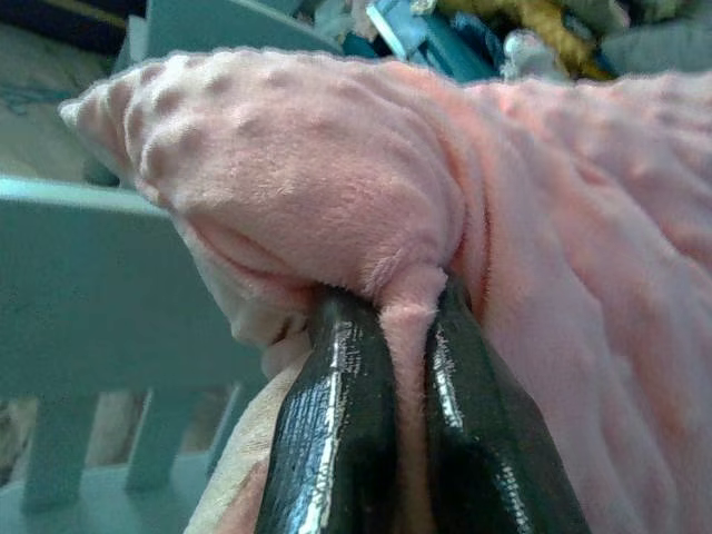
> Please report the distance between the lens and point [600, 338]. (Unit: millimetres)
~108mm.
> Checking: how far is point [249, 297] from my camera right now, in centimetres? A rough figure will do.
~10cm.
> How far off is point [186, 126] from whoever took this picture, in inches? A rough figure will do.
~4in.
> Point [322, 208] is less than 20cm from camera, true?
Yes.
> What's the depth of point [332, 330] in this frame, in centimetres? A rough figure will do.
~7cm.
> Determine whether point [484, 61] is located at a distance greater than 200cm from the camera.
No.
